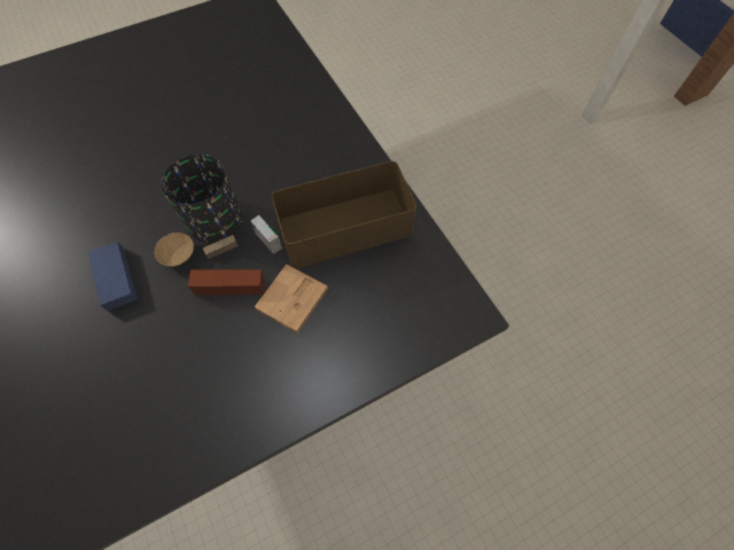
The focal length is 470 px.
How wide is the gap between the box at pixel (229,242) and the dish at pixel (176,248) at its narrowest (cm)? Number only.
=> 2.1
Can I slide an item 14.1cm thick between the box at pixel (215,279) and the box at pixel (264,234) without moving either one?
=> No
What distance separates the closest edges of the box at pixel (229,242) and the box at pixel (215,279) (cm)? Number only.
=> 5.2
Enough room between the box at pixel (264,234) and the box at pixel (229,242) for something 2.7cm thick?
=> Yes
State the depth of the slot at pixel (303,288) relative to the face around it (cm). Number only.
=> 0.7
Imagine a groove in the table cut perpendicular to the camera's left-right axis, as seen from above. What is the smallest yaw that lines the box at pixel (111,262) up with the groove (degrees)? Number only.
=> 25
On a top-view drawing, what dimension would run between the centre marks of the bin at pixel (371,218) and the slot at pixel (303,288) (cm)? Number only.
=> 19.4
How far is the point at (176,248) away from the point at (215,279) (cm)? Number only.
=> 16.1
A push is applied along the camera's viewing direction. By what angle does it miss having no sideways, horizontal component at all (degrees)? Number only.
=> 27
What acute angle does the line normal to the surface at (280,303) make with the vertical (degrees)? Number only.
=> 0
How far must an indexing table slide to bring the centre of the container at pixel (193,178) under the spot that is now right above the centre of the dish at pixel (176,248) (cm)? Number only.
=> 12.2
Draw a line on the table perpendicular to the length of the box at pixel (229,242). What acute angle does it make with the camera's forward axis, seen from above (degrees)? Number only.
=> 29
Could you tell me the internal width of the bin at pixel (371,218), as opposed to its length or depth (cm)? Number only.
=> 14.2
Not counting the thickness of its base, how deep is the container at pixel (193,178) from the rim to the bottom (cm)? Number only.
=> 15.5
